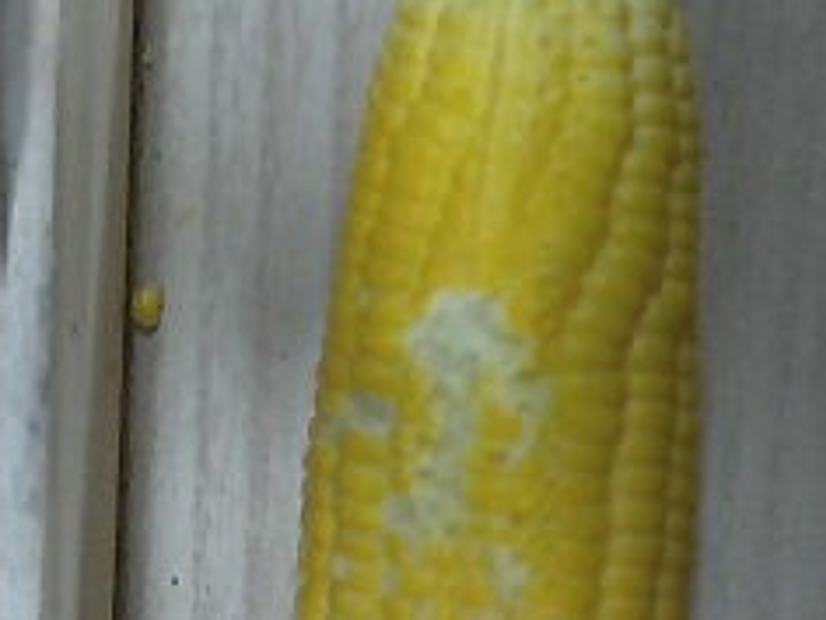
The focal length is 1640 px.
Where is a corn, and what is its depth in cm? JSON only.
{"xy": [530, 457], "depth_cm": 18.0}
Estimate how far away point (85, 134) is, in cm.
19.9
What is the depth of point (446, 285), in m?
0.181
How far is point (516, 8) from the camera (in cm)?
18.5
